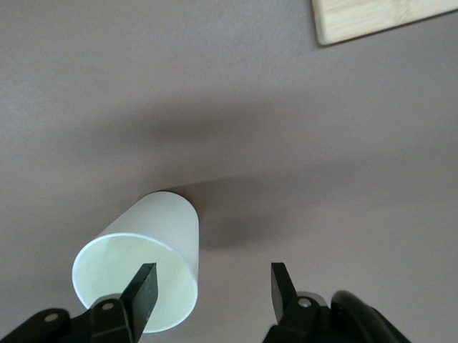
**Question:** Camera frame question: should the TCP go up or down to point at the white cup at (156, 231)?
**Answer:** up

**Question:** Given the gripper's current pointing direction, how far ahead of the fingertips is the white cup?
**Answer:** 0.3 inches

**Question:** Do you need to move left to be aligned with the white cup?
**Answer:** yes

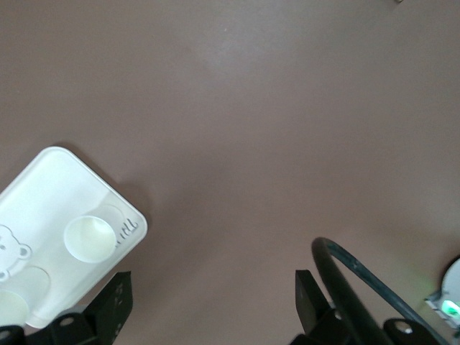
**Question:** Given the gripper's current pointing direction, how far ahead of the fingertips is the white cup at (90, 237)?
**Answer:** 10.4 inches

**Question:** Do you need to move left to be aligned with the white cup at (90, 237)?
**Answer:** yes

